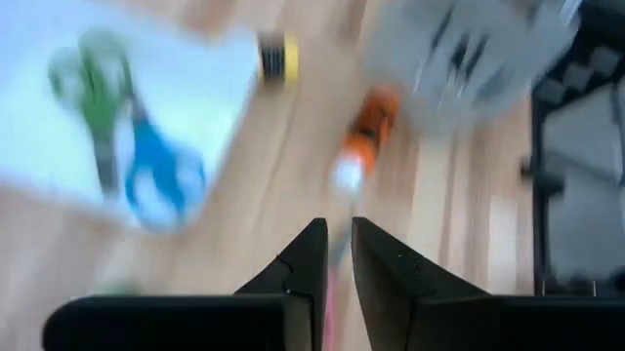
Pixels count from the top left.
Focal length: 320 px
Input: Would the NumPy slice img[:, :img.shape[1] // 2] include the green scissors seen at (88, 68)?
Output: Yes.
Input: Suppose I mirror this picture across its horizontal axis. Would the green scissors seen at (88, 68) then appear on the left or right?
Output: Left.
